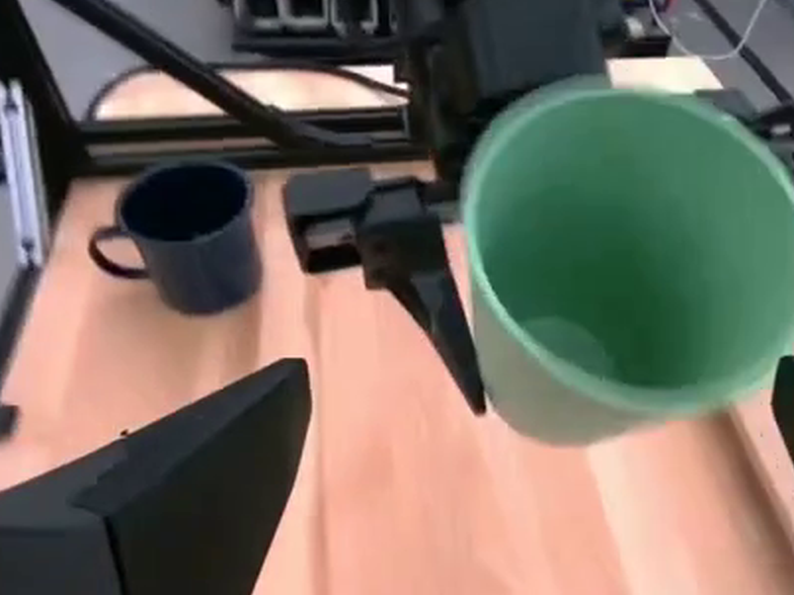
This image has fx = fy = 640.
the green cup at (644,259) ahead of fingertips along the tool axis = 10.3 centimetres
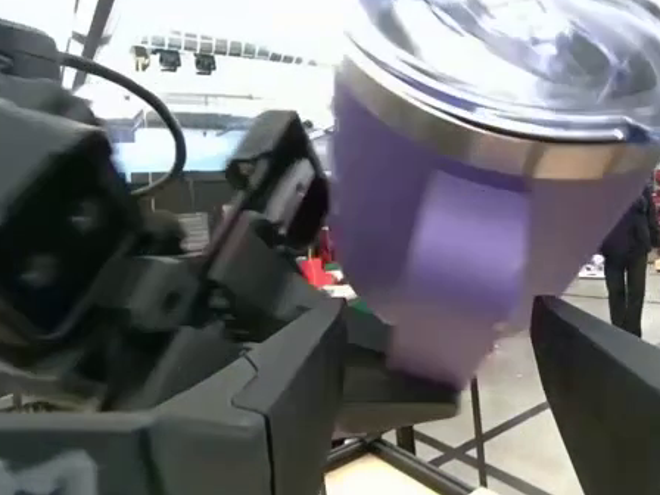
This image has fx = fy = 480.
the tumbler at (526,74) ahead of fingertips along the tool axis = 1.5 centimetres
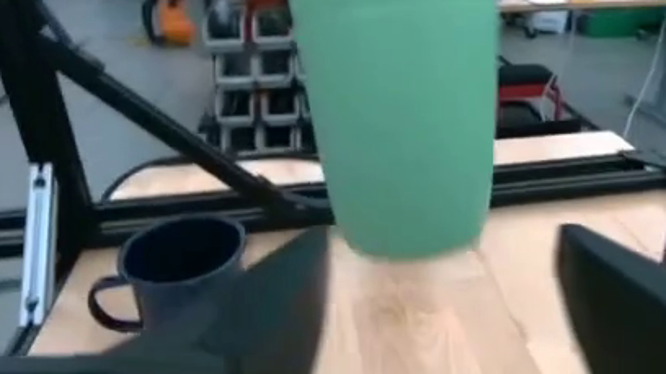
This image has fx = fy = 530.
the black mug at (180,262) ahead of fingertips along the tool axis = 30.4 centimetres
